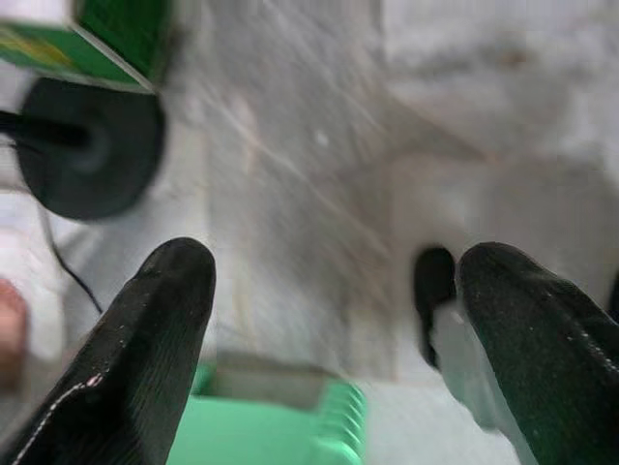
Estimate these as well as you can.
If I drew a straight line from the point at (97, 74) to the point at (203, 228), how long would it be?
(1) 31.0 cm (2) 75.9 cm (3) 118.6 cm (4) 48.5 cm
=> (1) 31.0 cm
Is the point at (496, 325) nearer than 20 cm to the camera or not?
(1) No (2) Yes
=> (2) Yes
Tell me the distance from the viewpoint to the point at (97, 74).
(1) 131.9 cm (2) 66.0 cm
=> (2) 66.0 cm
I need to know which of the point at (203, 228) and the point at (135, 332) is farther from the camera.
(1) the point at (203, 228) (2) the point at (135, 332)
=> (1) the point at (203, 228)
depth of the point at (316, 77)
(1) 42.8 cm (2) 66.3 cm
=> (2) 66.3 cm
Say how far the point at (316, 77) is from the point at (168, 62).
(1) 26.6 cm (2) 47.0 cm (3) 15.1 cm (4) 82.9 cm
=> (1) 26.6 cm
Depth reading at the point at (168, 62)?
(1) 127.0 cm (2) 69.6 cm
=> (2) 69.6 cm
